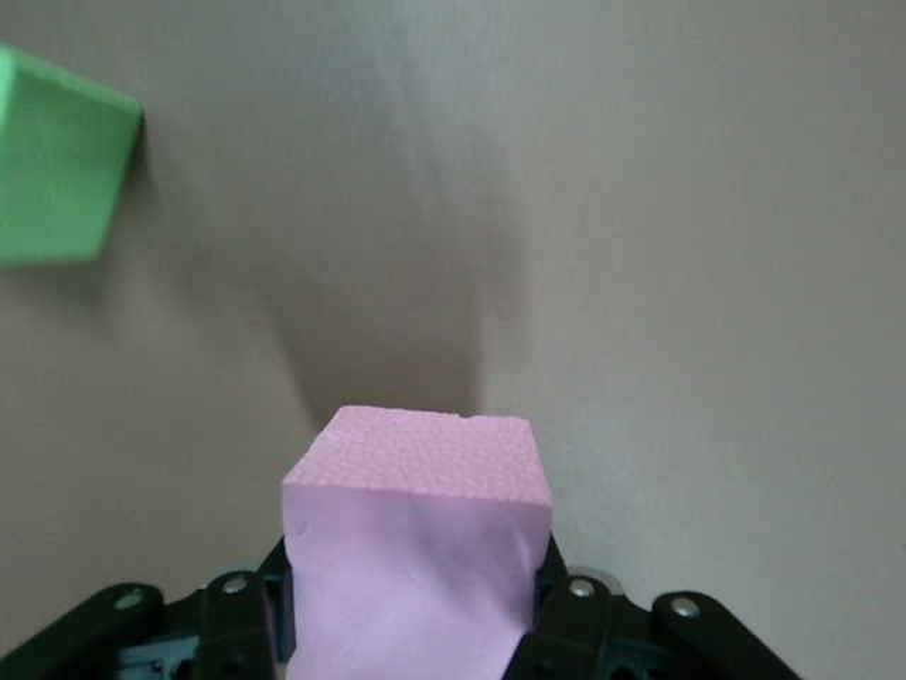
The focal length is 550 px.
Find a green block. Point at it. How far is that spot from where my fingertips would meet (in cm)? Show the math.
Where the fingertips would meet: at (423, 553), depth ≈ 16.4 cm
Green block: at (55, 156), depth ≈ 17.4 cm
Ahead = object depth - fingertip depth = 17.4 - 16.4 = 1.0 cm
Right of the fingertips ≈ -11.8 cm
Down from the fingertips ≈ -12.3 cm
Straight-line distance = √(ahead² + right² + down²) = √(1.0² + (-11.8)² + (-12.3)²) = 17.1 cm
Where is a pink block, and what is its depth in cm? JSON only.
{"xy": [414, 537], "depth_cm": 12.4}
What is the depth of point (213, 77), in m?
0.203
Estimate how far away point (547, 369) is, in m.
0.222
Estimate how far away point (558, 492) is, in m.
0.232
